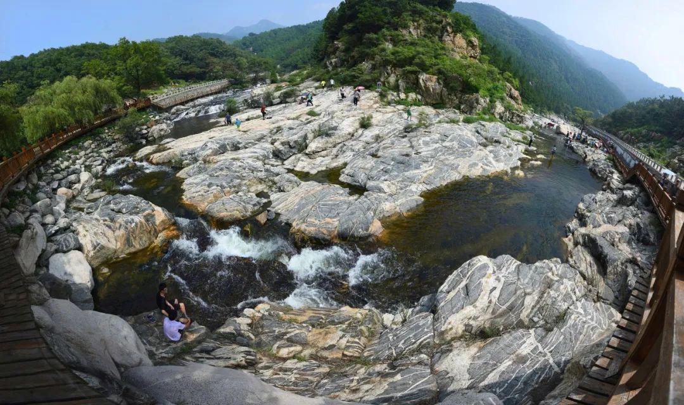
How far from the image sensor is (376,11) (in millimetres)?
58844

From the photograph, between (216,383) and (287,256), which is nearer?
(216,383)

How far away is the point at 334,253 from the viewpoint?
17.3 meters

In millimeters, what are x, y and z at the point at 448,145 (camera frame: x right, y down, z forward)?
(10464, -5654, 29922)

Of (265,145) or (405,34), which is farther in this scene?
(405,34)

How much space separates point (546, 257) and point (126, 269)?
23216 mm

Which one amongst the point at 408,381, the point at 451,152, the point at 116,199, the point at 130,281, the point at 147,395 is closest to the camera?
the point at 147,395

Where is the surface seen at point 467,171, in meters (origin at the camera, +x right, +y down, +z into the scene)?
(11.35, -2.83, 27.39)

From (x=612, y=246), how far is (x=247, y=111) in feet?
153

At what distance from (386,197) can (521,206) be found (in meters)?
10.4

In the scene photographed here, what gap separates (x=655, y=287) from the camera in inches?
367

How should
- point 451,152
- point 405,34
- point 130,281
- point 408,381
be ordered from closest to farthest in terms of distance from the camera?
point 408,381 → point 130,281 → point 451,152 → point 405,34

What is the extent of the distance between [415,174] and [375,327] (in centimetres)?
1616

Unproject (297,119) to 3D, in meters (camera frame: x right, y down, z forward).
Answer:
(-5.53, -10.31, 37.56)

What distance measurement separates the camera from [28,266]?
44.8 ft

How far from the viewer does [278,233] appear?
19.1 meters

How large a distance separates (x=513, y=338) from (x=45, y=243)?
21.6m

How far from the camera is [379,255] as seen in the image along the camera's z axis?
679 inches

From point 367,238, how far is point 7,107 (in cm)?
3636

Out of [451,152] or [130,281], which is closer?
[130,281]

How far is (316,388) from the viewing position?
29.3 ft

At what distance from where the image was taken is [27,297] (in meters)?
6.66

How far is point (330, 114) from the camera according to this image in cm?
3734
